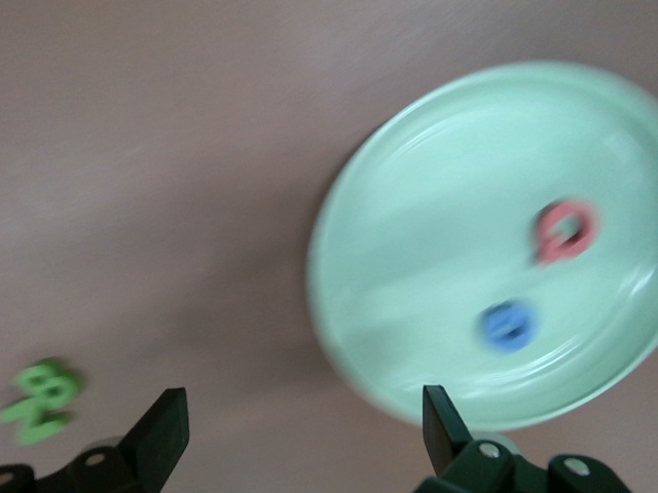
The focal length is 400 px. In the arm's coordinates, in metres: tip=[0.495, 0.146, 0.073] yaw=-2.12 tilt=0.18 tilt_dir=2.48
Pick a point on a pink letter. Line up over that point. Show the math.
Pink letter: at (563, 230)
Going straight down, the gripper lands at: (314, 309)
Error right in the image ≈ 0.140 m
Error up in the image ≈ 0.049 m
Image right, in the arm's axes = (cos(yaw), sin(yaw)) = (cos(-2.12), sin(-2.12)) = (-0.522, -0.853)
Image up, in the arm's axes = (-sin(yaw), cos(yaw)) = (0.853, -0.522)
Move = error right × image right + error up × image up = 0.140 × (-0.522, -0.853) + 0.049 × (0.853, -0.522) = (-0.031, -0.145) m
Target = tip + move = (0.495, 0.146) + (-0.031, -0.145) = (0.464, 0.001) m
Distance to move = √((-0.031)² + (-0.145)²) = 0.148 m
Lined up before the move (within 0.02 m)? 0.148 ≥ 0.02, so no
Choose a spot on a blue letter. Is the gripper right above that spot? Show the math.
Blue letter: at (508, 325)
Going straight down, the gripper lands at: (314, 309)
Error right in the image ≈ 0.115 m
Error up in the image ≈ -0.007 m
Image right, in the arm's axes = (cos(yaw), sin(yaw)) = (cos(-2.12), sin(-2.12)) = (-0.522, -0.853)
Image up, in the arm's axes = (-sin(yaw), cos(yaw)) = (0.853, -0.522)
Move = error right × image right + error up × image up = 0.115 × (-0.522, -0.853) + (-0.007) × (0.853, -0.522) = (-0.066, -0.094) m
Target = tip + move = (0.495, 0.146) + (-0.066, -0.094) = (0.429, 0.052) m
Distance to move = √((-0.066)² + (-0.094)²) = 0.115 m
Lined up (within 0.02 m)? 0.115 ≥ 0.02, so no
